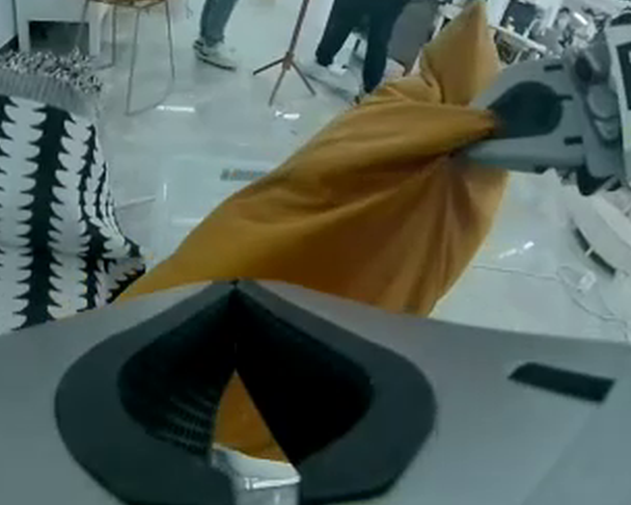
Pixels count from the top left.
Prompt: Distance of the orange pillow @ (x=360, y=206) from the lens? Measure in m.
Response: 0.224m

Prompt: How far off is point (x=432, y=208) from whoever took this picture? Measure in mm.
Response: 255mm

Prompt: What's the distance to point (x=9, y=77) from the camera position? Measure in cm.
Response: 17.8cm

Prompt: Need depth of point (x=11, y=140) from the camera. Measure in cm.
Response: 19.8cm

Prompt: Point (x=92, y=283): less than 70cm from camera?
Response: yes

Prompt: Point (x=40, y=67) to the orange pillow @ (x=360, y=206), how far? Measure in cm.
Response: 33.1cm

